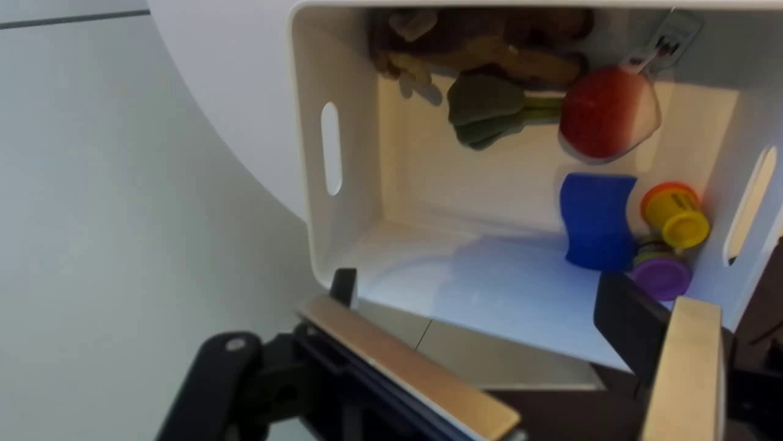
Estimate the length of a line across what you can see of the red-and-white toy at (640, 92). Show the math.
Physical size ≈ 6.2 cm
Opposite edges: (620, 64), (661, 120)
Size in pixels = √((661 − 620)² + (120 − 64)²) = 69 px
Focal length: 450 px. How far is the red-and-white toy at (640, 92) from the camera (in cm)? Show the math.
Depth = focal length × physical size ÷ size in pixels = 450 × 6.2 ÷ 69 = 40.4 cm
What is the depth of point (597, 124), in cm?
40.0
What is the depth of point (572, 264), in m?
0.519
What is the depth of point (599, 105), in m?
0.394
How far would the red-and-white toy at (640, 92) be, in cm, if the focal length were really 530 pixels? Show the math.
Depth = focal length × physical size ÷ size in pixels = 530 × 6.2 ÷ 69 = 47.6 cm
